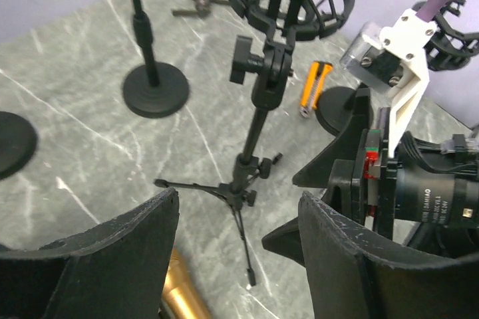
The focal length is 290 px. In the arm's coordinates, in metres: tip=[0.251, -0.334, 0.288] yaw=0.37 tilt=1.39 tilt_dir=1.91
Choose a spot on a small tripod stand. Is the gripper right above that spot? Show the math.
Small tripod stand: pixel (271, 66)
Going straight down, the gripper lands at: (212, 269)
Gap right in the image ≈ 0.014 m
Gap up in the image ≈ 0.071 m
Image right, in the arm's axes = (cos(yaw), sin(yaw)) = (cos(0.37), sin(0.37)) = (0.932, 0.362)
Image up, in the arm's axes = (-sin(yaw), cos(yaw)) = (-0.362, 0.932)
Move = gap right * image right + gap up * image up = 0.014 * (0.932, 0.362) + 0.071 * (-0.362, 0.932) = (-0.013, 0.071) m
New position = tip + move = (0.251, -0.334) + (-0.013, 0.071) = (0.238, -0.263) m
Length of the move = sqrt((-0.013)^2 + 0.071^2) = 0.072 m
Lined up (within 0.02 m)? 0.072 >= 0.02, so no
